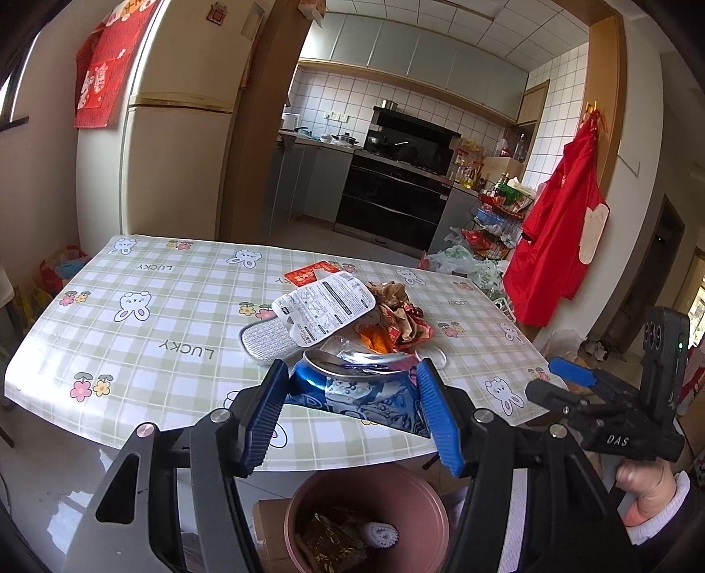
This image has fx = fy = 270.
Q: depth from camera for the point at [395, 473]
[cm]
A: 38.9 centimetres
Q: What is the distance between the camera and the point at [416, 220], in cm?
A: 233.0 centimetres
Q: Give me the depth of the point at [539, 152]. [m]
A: 1.437 metres
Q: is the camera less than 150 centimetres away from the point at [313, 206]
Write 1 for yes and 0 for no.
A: 0
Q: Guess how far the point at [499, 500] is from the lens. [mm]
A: 40 millimetres
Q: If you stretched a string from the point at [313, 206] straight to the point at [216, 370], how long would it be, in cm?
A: 226.9 centimetres
